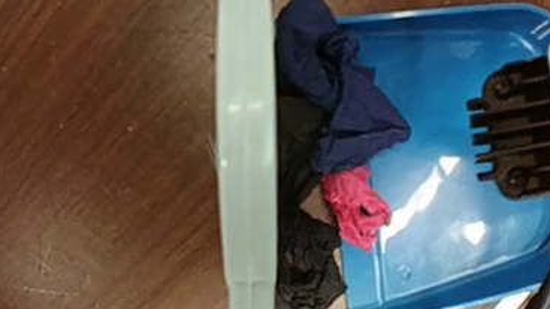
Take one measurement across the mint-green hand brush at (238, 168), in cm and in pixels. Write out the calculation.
Real span: about 1.0 cm
Opposite edges: (215, 168), (275, 168)
Apparent span = 275 - 215 = 60 px
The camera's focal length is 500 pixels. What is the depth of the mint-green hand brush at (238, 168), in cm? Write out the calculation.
Depth = focal length * real span / apparent span = 500 * 1.0 / 60 = 8.3 cm
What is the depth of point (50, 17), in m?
0.210
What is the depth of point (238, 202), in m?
0.084
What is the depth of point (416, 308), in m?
0.185
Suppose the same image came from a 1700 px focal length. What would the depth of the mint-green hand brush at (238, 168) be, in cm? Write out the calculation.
Depth = focal length * real span / apparent span = 1700 * 1.0 / 60 = 28.3 cm
